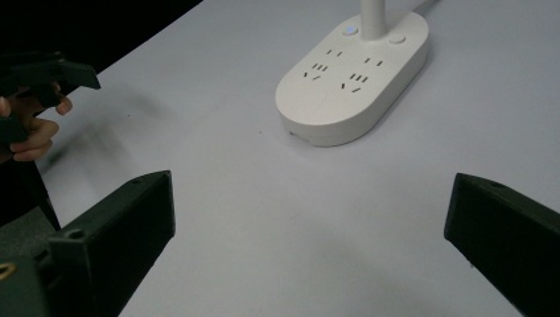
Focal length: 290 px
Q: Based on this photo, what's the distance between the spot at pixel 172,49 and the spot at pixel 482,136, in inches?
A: 18.0
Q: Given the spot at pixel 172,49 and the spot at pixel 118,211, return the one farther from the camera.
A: spot at pixel 172,49
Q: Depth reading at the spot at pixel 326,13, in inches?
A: 15.6
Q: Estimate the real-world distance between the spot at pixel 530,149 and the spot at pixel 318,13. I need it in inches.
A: 12.1
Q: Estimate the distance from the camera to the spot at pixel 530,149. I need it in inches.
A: 7.9
